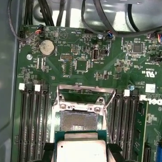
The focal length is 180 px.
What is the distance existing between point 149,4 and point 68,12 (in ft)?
0.382

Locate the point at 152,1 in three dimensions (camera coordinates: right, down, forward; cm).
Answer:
(10.2, -11.5, 25.3)

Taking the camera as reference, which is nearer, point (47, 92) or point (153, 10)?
point (47, 92)

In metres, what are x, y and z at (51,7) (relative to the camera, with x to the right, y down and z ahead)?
(-0.044, -0.107, 0.250)

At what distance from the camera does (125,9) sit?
25.0 cm

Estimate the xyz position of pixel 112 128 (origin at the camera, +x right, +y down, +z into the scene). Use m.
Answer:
(0.042, 0.064, 0.244)

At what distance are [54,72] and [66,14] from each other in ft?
0.285

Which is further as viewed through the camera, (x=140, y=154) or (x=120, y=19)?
(x=120, y=19)

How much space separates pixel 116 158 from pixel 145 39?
17.5cm

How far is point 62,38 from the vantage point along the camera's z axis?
23.6cm

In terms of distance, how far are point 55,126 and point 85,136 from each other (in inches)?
3.92

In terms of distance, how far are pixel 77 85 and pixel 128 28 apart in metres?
0.110

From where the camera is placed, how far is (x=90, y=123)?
9.51 inches

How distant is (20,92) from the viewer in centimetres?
22.5

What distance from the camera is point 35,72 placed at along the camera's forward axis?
23.7 cm

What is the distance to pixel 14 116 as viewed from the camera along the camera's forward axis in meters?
0.238

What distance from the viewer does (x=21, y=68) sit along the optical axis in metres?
0.236

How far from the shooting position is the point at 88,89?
24.1 cm

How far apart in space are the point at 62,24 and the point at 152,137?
203mm

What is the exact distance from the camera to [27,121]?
238mm
